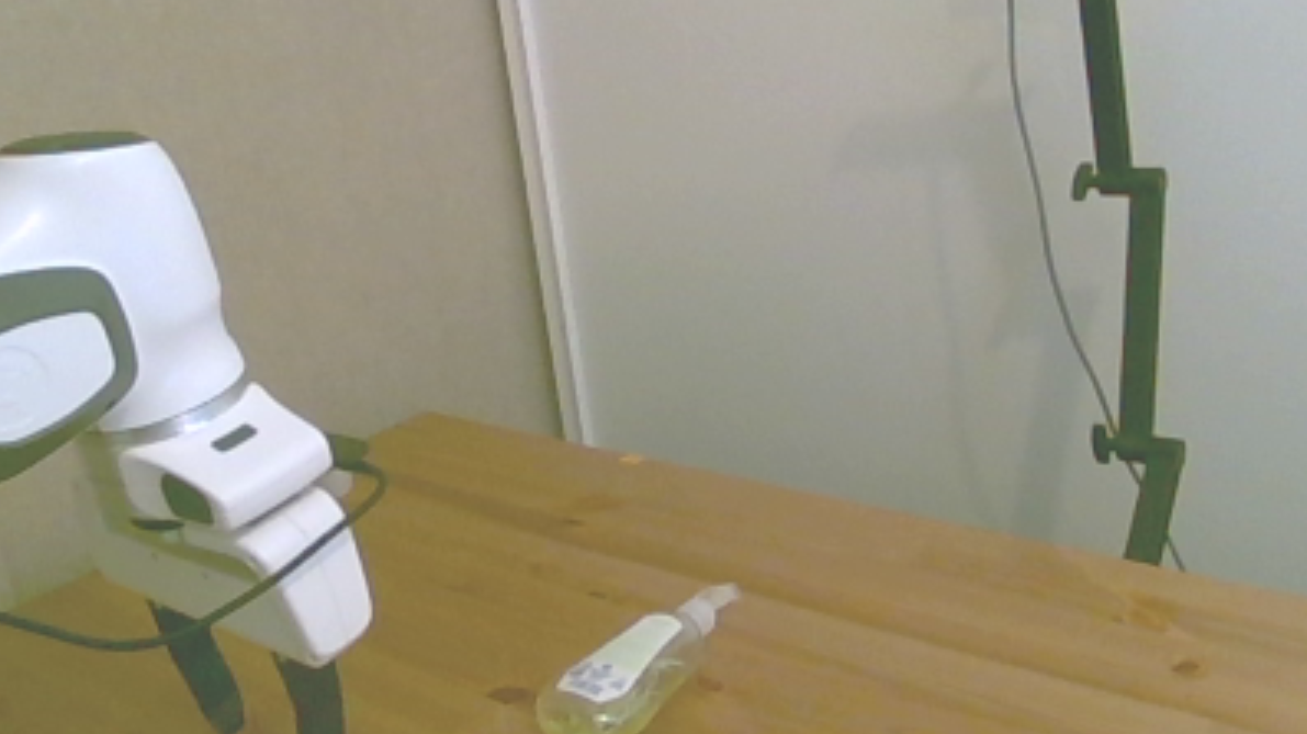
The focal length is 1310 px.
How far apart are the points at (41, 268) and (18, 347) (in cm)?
3.8
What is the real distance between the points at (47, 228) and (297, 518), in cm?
17.0
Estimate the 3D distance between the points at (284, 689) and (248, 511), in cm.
12.4
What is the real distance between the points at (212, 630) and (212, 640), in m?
0.006
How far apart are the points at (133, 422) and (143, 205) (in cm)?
10.1
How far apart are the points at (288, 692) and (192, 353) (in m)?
0.182
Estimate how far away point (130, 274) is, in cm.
58.5
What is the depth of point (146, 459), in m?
0.603
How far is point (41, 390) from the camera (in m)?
0.539
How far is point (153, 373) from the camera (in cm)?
59.9
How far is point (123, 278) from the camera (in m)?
0.582
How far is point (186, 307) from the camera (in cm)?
60.5
